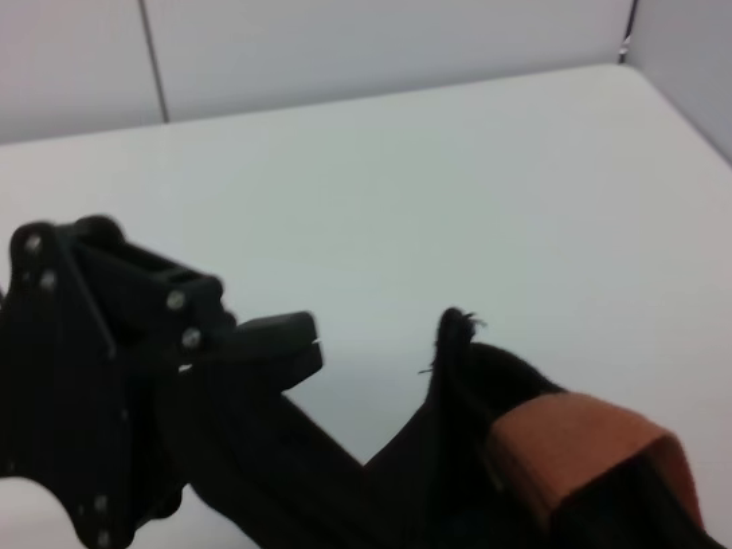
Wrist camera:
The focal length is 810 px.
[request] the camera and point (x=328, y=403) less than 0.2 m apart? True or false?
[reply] false
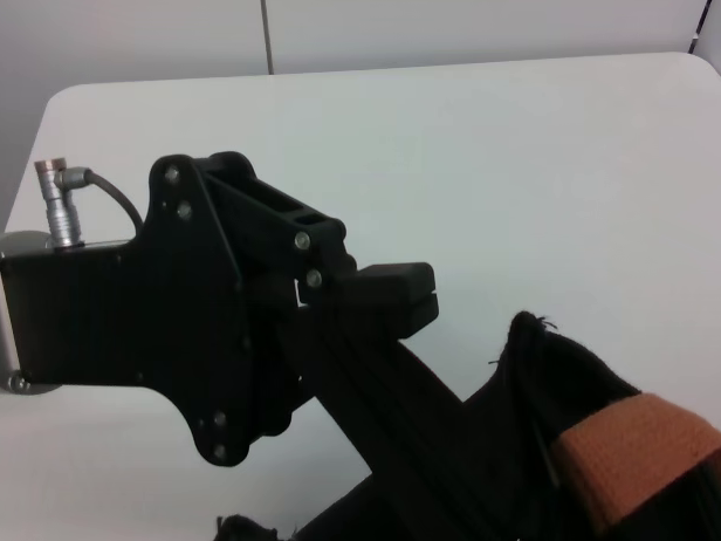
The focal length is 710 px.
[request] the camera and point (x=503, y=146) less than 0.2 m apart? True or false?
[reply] false
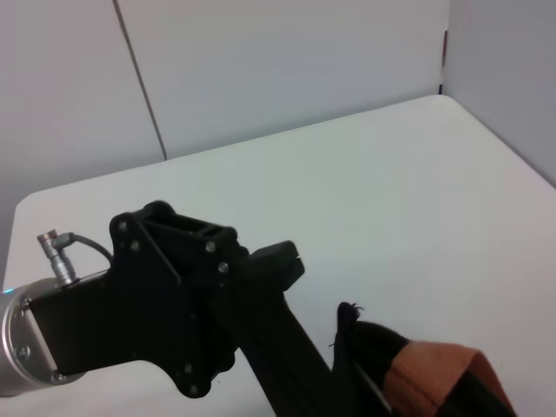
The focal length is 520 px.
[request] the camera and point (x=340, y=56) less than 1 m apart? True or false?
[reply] true
